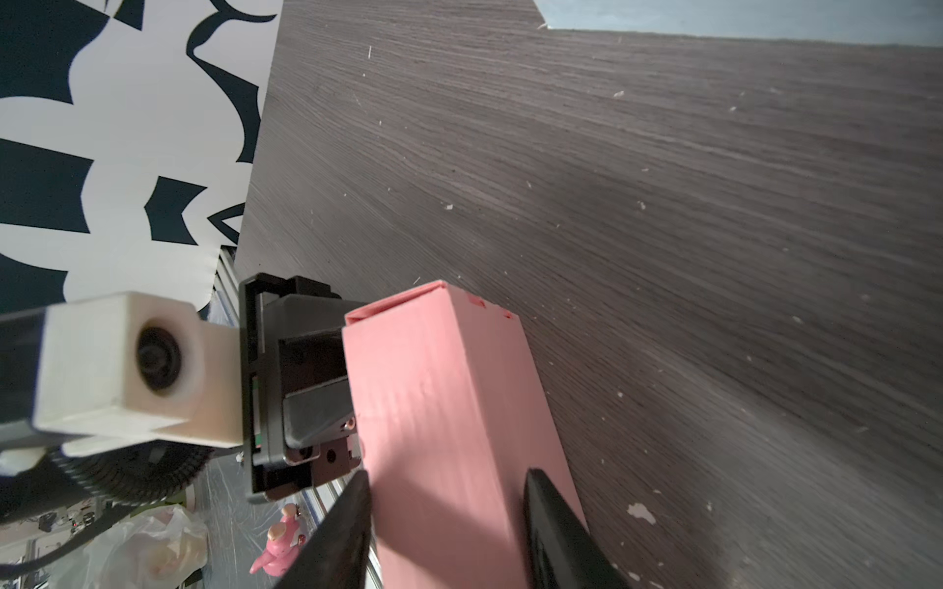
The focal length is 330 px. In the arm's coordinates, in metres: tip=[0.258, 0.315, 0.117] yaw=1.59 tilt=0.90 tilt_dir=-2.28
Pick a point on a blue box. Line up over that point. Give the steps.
Blue box: at (739, 20)
Where the gripper would land: (446, 486)
Error right in the picture ≈ 0.070 m
Error up in the picture ≈ 0.150 m
Picture right, in the arm's axes = (cos(yaw), sin(yaw)) = (cos(1.59), sin(1.59)) = (-0.019, 1.000)
Picture up, in the arm's axes = (-sin(yaw), cos(yaw)) = (-1.000, -0.019)
Move = error right × picture right + error up × picture up = 0.070 × (-0.019, 1.000) + 0.150 × (-1.000, -0.019) = (-0.151, 0.067) m
Goal = tip + move = (0.258, 0.315) + (-0.151, 0.067) = (0.107, 0.382) m
Length of the move = √((-0.151)² + 0.067²) = 0.165 m
Lined up to begin with (within 0.02 m)? 0.165 ≥ 0.02, so no
